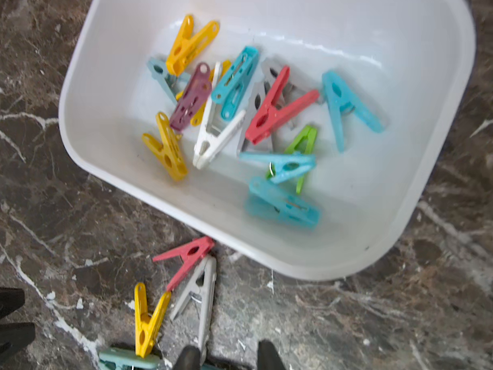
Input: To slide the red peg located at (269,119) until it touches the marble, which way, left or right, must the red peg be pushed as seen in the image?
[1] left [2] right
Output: 2
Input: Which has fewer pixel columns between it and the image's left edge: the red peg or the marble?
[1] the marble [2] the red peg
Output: 2
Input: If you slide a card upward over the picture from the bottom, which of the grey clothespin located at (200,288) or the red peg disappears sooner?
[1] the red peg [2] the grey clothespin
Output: 2
